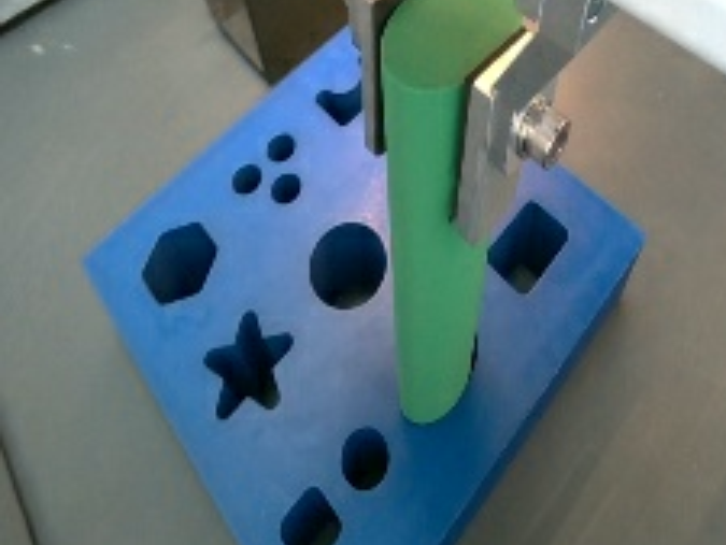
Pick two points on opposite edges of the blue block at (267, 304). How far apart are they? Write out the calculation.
Actual size ≈ 23.6 cm
Edge pixels: (135, 215), (501, 463)
Apparent size = √((501 − 135)² + (463 − 215)²) = 442 px
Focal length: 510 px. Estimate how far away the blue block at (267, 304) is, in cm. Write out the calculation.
Distance from the camera = focal length × actual size ÷ apparent size = 510 × 23.6 ÷ 442 = 27.2 cm
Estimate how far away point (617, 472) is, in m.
0.273
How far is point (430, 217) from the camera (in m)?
0.148
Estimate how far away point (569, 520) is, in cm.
26.5
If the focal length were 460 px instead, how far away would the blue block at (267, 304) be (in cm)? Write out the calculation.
Distance from the camera = focal length × actual size ÷ apparent size = 460 × 23.6 ÷ 442 = 24.6 cm
